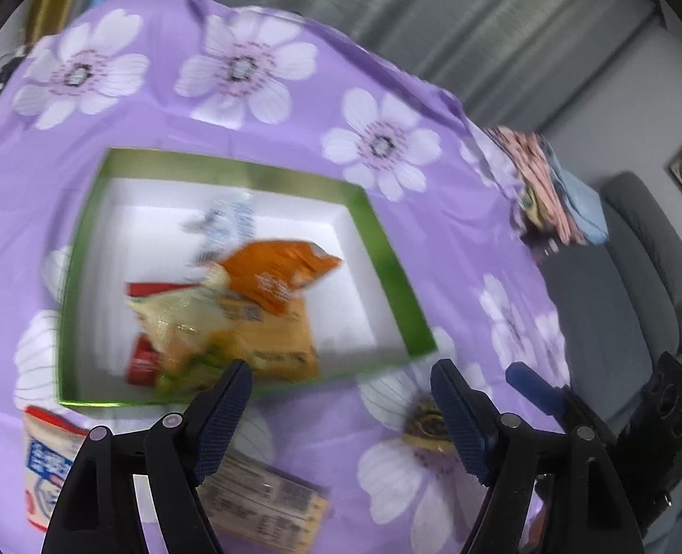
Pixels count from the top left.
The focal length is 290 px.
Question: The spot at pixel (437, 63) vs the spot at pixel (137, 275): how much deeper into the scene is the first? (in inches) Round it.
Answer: The gap is 23 inches.

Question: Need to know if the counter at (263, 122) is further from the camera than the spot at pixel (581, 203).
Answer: no

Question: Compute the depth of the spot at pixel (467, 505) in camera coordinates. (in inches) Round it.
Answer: Approximately 8 inches.

